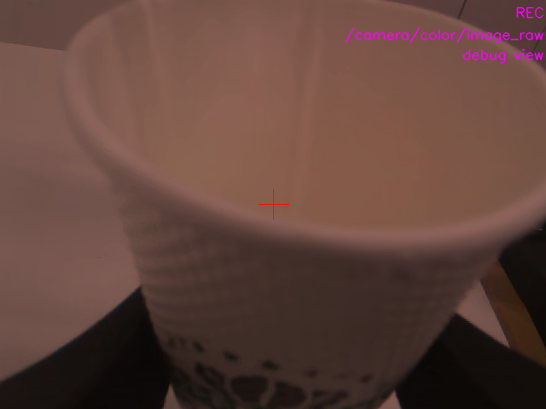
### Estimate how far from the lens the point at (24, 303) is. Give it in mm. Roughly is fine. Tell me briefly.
205 mm from the camera.

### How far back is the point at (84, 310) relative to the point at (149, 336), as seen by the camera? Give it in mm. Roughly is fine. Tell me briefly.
Estimated 129 mm.

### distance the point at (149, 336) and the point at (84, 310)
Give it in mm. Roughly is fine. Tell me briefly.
Close to 151 mm.

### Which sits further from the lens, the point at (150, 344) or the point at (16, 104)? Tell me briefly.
That would be the point at (16, 104).

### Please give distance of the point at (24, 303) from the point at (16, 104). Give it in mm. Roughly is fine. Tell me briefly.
Roughly 189 mm in a straight line.

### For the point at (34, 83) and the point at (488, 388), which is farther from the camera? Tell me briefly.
The point at (34, 83) is more distant.

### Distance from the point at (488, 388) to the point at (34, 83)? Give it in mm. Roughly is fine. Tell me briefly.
I get 393 mm.

